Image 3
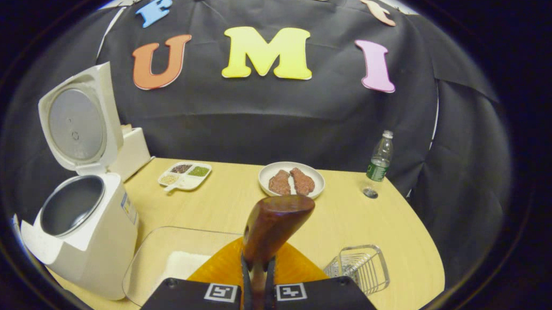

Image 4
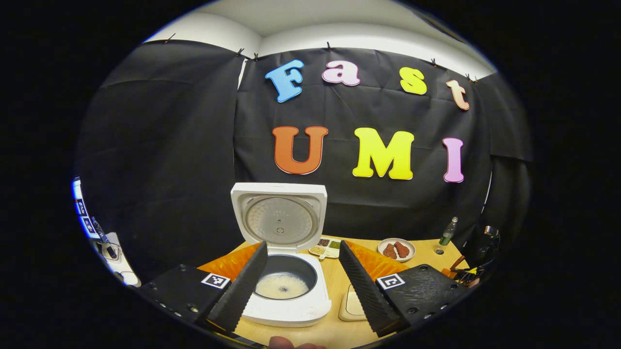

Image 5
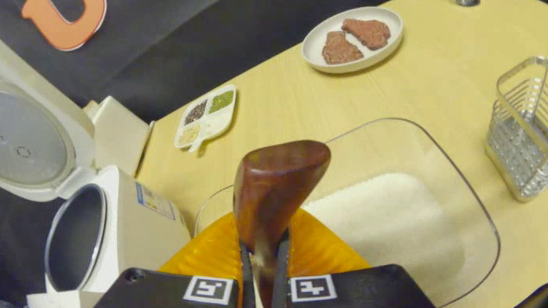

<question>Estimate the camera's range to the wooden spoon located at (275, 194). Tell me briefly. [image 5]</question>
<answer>The camera is 9cm from the wooden spoon located at (275, 194).</answer>
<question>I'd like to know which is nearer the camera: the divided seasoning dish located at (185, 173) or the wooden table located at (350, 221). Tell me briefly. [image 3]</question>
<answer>The wooden table, it seems.</answer>
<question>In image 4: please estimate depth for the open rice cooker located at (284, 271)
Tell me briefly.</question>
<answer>Around 40cm.</answer>
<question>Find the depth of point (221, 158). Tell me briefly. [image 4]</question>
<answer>About 78cm from the camera.</answer>
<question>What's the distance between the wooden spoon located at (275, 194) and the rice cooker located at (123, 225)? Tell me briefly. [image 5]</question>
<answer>19cm</answer>
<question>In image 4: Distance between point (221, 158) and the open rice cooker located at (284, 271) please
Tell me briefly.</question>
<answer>Around 73cm.</answer>
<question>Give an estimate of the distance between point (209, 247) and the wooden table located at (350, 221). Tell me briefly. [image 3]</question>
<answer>33cm</answer>
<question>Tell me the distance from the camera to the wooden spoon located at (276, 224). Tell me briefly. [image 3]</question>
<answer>I'd say 7cm.</answer>
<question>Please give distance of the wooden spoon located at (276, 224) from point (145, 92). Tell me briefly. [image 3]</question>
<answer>They're about 82cm apart.</answer>
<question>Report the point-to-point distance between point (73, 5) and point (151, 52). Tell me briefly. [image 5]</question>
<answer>~31cm</answer>
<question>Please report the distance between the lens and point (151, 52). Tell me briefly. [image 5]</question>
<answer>About 59cm.</answer>
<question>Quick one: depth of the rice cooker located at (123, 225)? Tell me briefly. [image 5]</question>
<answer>20cm from the camera.</answer>
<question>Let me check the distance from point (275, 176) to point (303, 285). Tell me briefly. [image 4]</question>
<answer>Roughly 65cm.</answer>
